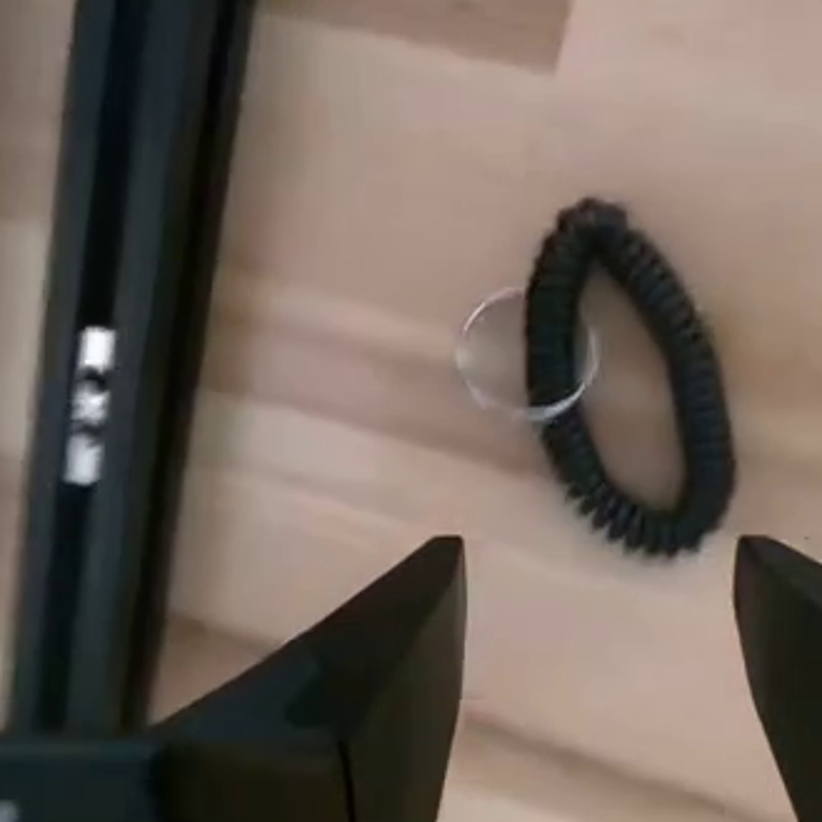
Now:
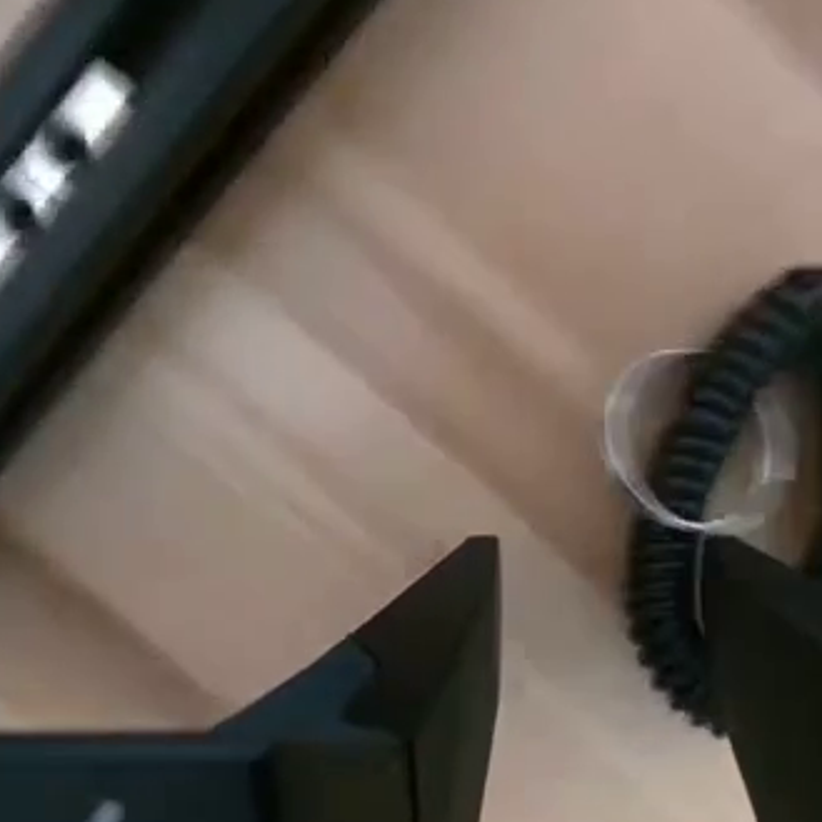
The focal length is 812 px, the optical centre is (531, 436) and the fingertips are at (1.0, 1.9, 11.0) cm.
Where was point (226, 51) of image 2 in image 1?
[148, 278]
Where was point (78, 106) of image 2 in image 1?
[87, 355]
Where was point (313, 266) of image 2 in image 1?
[287, 368]
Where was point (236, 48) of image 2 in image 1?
[153, 273]
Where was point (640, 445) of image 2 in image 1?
[514, 375]
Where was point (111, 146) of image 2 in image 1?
[115, 363]
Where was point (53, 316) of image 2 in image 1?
[140, 476]
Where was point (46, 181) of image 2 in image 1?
[92, 402]
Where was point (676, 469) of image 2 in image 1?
[540, 381]
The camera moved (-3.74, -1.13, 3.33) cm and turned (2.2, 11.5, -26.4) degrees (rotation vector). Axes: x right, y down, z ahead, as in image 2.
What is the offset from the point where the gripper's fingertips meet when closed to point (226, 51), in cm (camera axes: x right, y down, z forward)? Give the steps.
In image 1: (148, 278)
Lens distortion: small
Corrected for the turn = (148, 278) rotated by (-2.2, -11.5, 26.4) degrees = (58, 85)
Shift in x = 58 - 226 = -168 px
Pixels from centre = 58 - 531 = -473 px
Depth = (focal length * move right - pixels from centre * move ahead) / shift = (812 * (-3.74) - (-473) * 3.33) / (-168) = (-3036.88 - (-1575.09)) / (-168) = -1461.79 / (-168) = 8.7 cm
Right of the camera = (x - centre x) * depth / focal length = (226 - 531) * 8.7 / 812 = -3.3 cm
Down from the camera = (y - centre y) * depth / focal length = (51 - 436) * 8.7 / 812 = -4.1 cm
Offset = (right, down, depth) - fingertips = (-3.3, -4.1, 8.7) - (1.0, 1.9, 11.0) = (-4.3, -6.0, -2.3) cm
Between the fingers? no
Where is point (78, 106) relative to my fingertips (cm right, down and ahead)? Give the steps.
In image 1: (87, 355)
Lens distortion: small
Corrected for the turn = (87, 355) rotated by (-2.2, -11.5, 26.4) degrees = (-51, 124)
Shift in x = -51 - 78 = -129 px
Pixels from centre = -51 - 531 = -582 px
Depth = (focal length * move right - pixels from centre * move ahead) / shift = (812 * (-3.74) - (-582) * 3.33) / (-129) = (-3036.88 - (-1938.06)) / (-129) = -1098.82 / (-129) = 8.5 cm
Right of the camera = (x - centre x) * depth / focal length = (78 - 531) * 8.5 / 812 = -4.7 cm
Down from the camera = (y - centre y) * depth / focal length = (106 - 436) * 8.5 / 812 = -3.5 cm
Offset = (right, down, depth) - fingertips = (-4.7, -3.5, 8.5) - (1.0, 1.9, 11.0) = (-5.7, -5.4, -2.5) cm
Between the fingers? no
